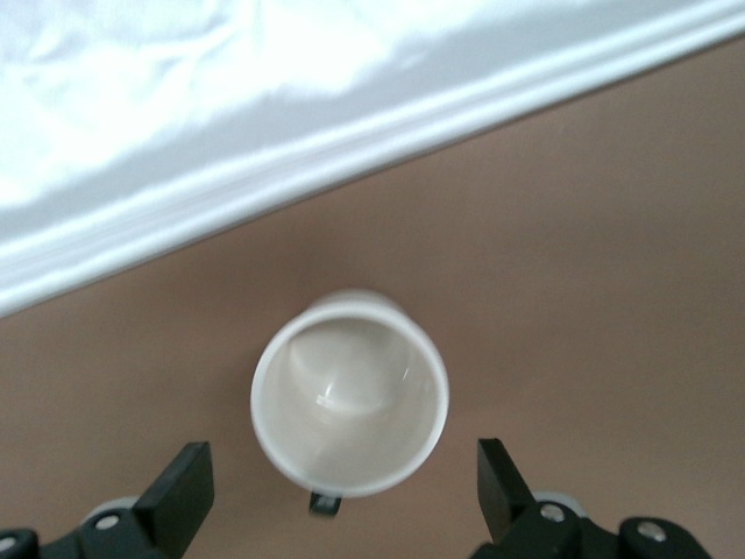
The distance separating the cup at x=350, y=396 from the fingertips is 0.133 metres.
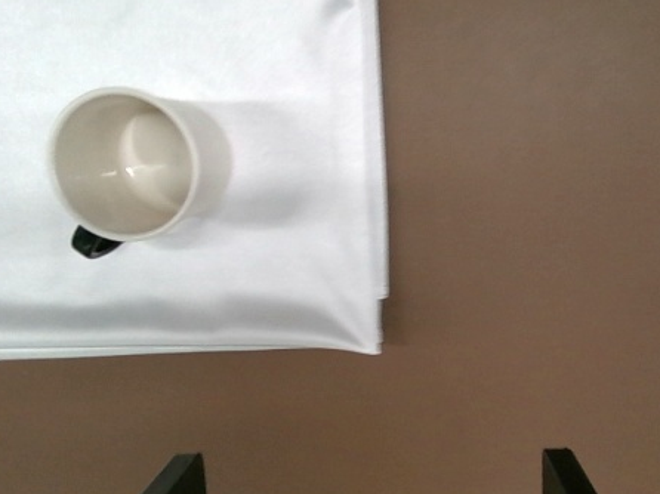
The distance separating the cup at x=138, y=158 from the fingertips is 0.358 metres.
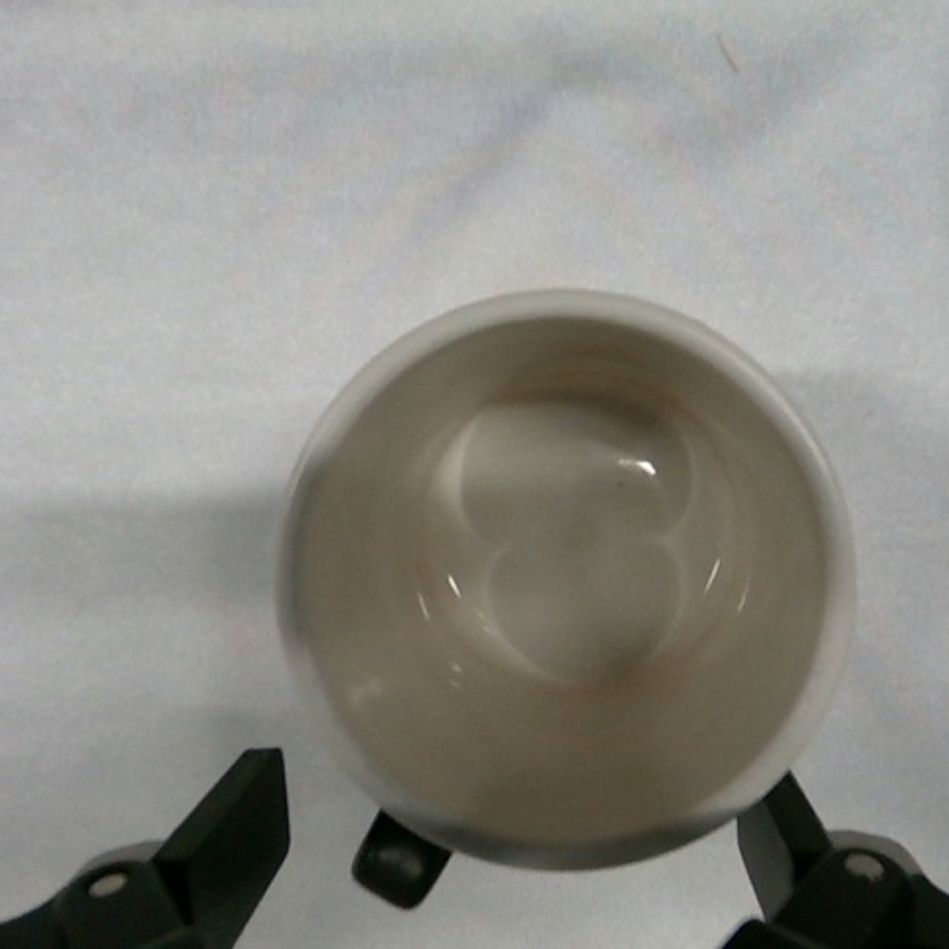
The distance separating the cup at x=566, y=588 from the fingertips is 0.045 metres.
